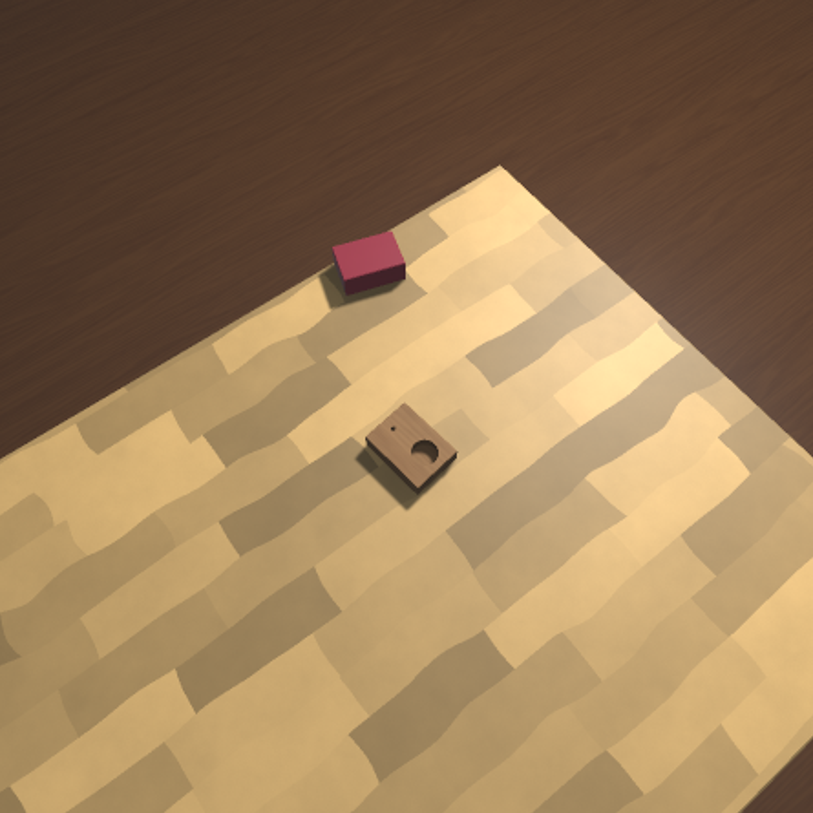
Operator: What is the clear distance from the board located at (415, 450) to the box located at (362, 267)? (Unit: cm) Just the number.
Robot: 13.9
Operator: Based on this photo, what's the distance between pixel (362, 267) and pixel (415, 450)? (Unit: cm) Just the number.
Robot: 19.3
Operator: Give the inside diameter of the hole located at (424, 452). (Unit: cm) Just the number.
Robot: 2.4
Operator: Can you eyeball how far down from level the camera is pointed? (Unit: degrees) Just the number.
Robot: 65
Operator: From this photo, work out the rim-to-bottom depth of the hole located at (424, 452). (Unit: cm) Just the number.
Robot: 1.1
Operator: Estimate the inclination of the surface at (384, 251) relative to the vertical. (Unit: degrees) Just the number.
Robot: 90
